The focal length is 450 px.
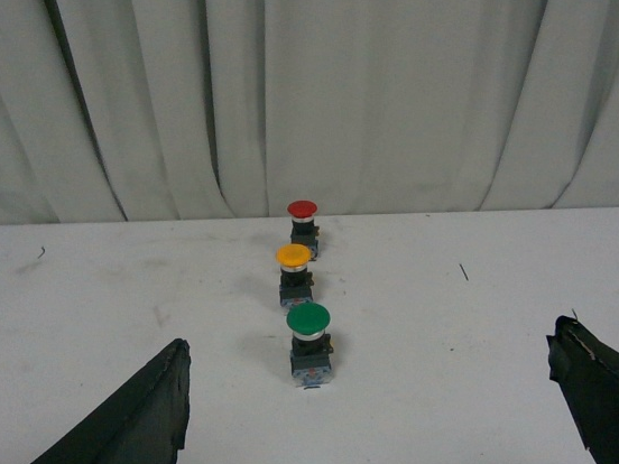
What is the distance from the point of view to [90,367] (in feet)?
1.493

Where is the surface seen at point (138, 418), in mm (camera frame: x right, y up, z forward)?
(-29, -32, 75)

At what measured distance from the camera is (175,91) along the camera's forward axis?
0.581 meters

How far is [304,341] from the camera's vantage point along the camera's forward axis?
39.1 centimetres

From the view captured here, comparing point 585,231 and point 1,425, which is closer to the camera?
point 1,425

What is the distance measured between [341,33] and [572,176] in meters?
0.411

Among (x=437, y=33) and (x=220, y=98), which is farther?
(x=220, y=98)

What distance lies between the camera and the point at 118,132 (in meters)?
0.625

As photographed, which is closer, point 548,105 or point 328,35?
point 328,35

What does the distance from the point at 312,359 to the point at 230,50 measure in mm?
386

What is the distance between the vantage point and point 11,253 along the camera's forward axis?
0.660 m

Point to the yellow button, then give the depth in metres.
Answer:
(296, 272), 0.485 metres

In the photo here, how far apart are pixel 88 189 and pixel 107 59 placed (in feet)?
0.695

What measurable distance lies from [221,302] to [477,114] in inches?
16.64

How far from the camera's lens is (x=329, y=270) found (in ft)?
1.932

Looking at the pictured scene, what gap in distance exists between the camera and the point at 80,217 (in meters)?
0.722

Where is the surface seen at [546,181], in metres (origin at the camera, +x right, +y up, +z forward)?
(0.362, 0.078, 0.674)

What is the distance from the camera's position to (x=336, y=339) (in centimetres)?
47.6
